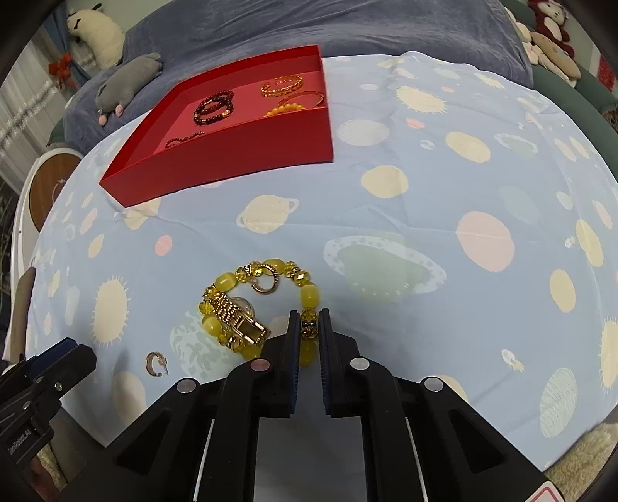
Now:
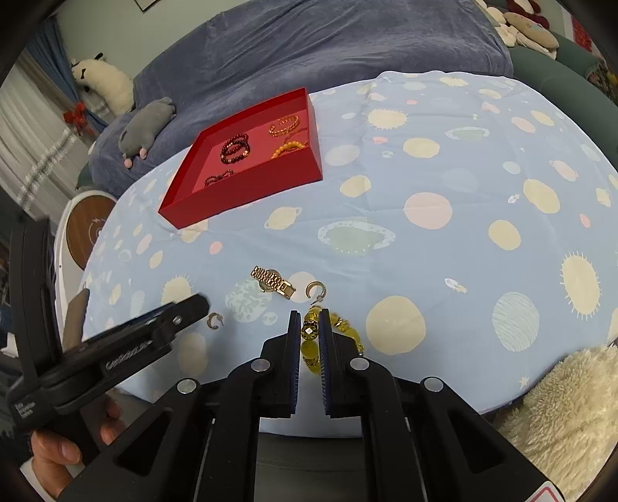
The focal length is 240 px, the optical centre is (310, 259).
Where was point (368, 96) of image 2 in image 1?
[394, 70]
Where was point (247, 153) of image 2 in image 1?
[229, 113]
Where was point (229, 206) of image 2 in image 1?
[190, 182]
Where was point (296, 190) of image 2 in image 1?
[291, 171]
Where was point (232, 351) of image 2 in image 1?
hidden
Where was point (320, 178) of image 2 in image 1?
[329, 158]
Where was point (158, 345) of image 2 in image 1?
on the gripper
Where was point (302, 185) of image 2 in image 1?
[302, 166]
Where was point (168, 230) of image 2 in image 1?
[113, 207]
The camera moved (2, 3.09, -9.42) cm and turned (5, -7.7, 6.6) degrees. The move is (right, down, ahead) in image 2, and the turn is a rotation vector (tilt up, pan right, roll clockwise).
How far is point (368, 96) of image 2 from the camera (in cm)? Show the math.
Match in image 1: (394, 70)
Lens distortion: too large to triangulate
Depth by eye ≈ 35.3 cm
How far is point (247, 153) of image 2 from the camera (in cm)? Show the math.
Match in image 1: (229, 113)
Lens distortion: too large to triangulate
Depth by eye ≈ 37.5 cm
